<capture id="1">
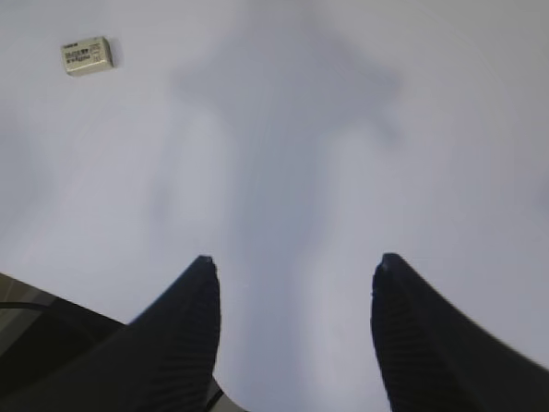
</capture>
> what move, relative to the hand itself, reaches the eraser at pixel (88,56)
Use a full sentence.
Your fingertips get to the eraser at pixel (88,56) if you move the hand 14.7 cm left, 1.1 cm up and 25.0 cm forward.
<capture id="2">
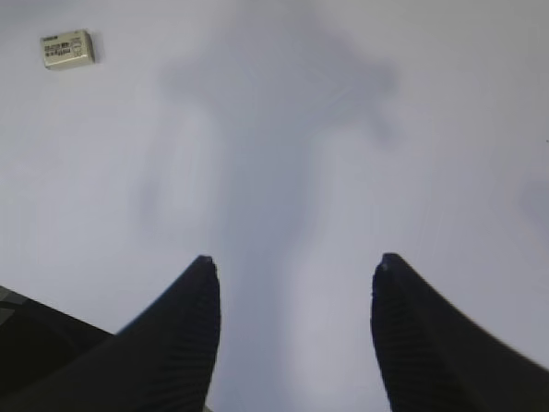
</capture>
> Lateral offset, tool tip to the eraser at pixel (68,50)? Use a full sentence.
The left-right offset of the eraser at pixel (68,50) with respect to the end effector is 15.6 cm left.
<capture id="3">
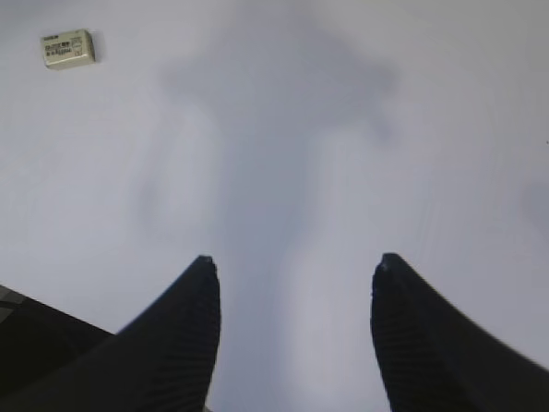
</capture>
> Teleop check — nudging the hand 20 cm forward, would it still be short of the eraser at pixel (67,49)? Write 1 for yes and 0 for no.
1
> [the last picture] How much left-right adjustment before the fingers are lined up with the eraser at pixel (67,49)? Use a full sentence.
Centering the tool tip on the eraser at pixel (67,49) calls for a sideways translation of 15.6 cm left.
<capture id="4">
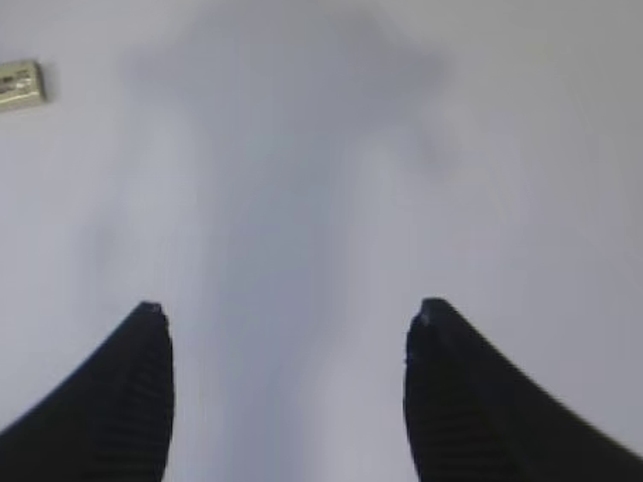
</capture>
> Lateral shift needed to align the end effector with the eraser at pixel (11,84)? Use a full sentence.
Taken left-right from the claw, the eraser at pixel (11,84) is located 13.9 cm left.
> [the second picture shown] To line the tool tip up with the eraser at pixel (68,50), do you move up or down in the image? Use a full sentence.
To line up on the eraser at pixel (68,50), the camera view shows the gripper should go up.
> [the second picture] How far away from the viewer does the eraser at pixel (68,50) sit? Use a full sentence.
The eraser at pixel (68,50) appears at a camera distance of 32.7 cm.
